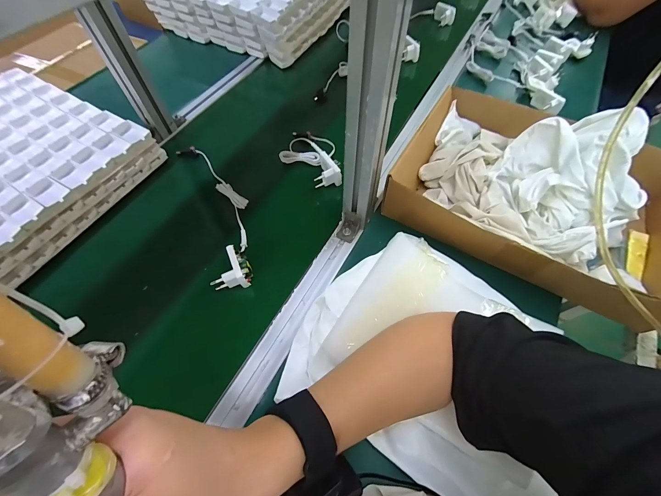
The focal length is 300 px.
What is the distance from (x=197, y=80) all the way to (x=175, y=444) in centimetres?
90.8

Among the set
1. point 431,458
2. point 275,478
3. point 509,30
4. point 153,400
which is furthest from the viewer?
point 509,30

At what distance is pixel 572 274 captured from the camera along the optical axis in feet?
1.183

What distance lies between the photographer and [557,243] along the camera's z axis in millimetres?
399

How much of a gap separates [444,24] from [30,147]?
3.419 ft

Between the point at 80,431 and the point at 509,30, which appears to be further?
the point at 509,30

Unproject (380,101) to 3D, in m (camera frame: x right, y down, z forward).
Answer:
(0.049, -0.144, 0.293)

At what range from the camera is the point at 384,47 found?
254mm

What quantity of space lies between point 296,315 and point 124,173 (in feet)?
1.272

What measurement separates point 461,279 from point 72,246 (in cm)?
59.8

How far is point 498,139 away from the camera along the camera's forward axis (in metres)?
0.519

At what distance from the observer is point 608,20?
0.860 m

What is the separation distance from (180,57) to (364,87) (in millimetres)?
807

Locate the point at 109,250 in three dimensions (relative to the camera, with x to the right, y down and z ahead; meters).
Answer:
(-0.387, 0.005, 0.523)

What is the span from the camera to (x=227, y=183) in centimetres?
53.4

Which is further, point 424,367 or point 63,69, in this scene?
point 63,69

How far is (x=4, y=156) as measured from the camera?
0.512 m

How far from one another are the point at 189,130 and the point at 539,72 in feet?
2.608

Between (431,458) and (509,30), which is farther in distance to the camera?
(509,30)

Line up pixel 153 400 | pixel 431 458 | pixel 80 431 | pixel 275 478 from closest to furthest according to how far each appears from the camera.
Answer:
pixel 80 431 → pixel 275 478 → pixel 431 458 → pixel 153 400

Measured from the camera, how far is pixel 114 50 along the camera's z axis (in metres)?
0.470

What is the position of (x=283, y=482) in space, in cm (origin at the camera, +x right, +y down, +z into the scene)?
(-2.9, 14.6, 18.6)

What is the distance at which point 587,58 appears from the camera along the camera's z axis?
2.485ft
